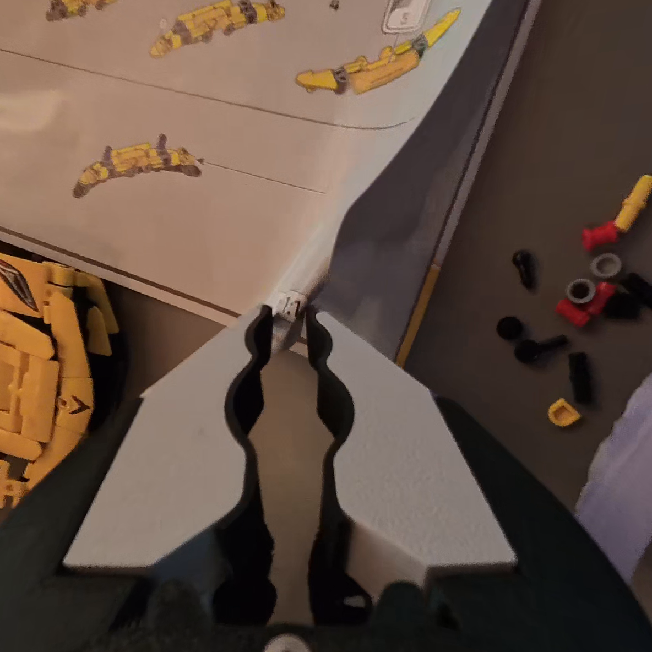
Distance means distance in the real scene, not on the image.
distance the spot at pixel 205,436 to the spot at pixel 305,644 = 4.2 centimeters
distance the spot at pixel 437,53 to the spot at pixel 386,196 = 5.0 centimeters
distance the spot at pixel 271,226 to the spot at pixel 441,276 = 7.2 centimeters
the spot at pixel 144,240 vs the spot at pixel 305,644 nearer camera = the spot at pixel 305,644
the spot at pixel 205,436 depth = 8.2 centimeters
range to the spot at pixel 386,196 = 16.3 centimeters
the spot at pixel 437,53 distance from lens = 16.2 centimeters
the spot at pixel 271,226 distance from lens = 18.7 centimeters
